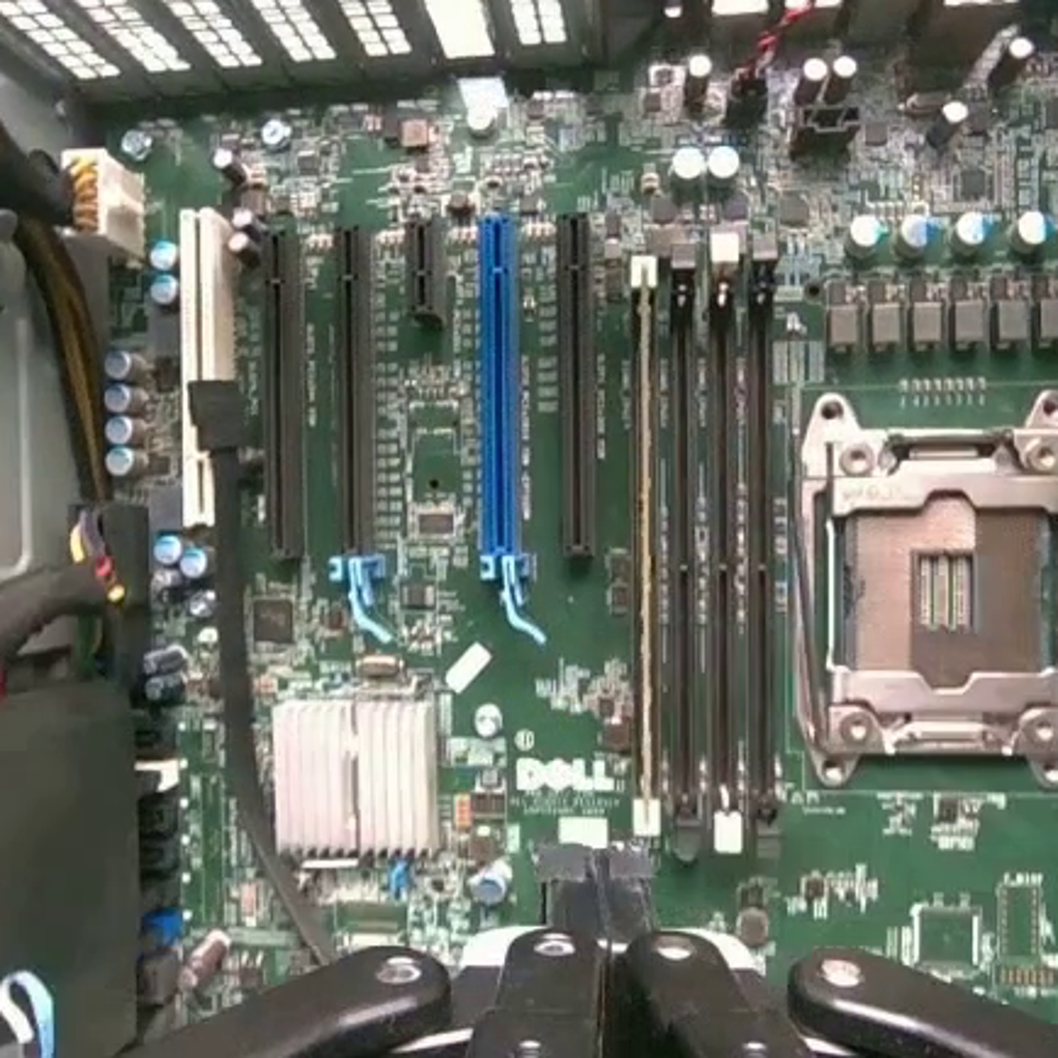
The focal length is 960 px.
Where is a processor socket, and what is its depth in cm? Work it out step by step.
Pixel: (949, 537)
Opposite edges: (949, 430), (949, 754)
Apparent size = 754 − 430 = 324 px
True size ≈ 8.4 cm
Depth = focal length × true size ÷ apparent size = 960 × 8.4 ÷ 324 = 24.9 cm
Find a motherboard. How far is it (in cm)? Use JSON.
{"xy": [720, 520], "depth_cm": 25.5}
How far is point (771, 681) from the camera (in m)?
0.252
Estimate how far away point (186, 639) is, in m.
0.277
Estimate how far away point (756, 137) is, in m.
0.254
